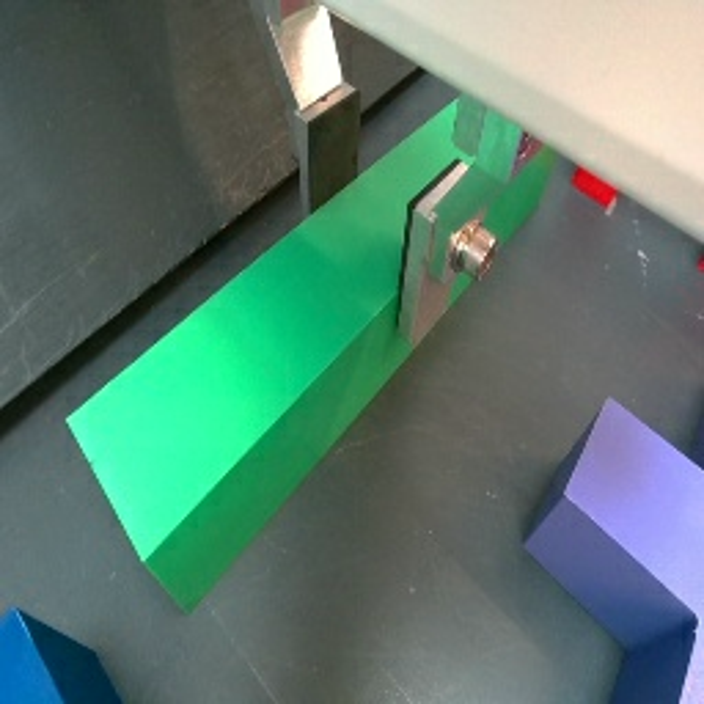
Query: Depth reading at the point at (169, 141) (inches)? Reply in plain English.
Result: From the lens, the point at (169, 141) is about 6.5 inches away.
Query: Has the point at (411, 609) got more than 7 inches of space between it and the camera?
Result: no
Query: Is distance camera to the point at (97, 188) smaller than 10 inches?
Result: yes
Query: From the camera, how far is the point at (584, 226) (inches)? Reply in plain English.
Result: Seen from the camera, the point at (584, 226) lies at a depth of 8.0 inches.
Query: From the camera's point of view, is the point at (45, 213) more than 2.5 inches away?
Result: yes
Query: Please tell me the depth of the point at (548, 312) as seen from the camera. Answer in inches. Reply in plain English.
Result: The camera is separated from the point at (548, 312) by 7.0 inches.
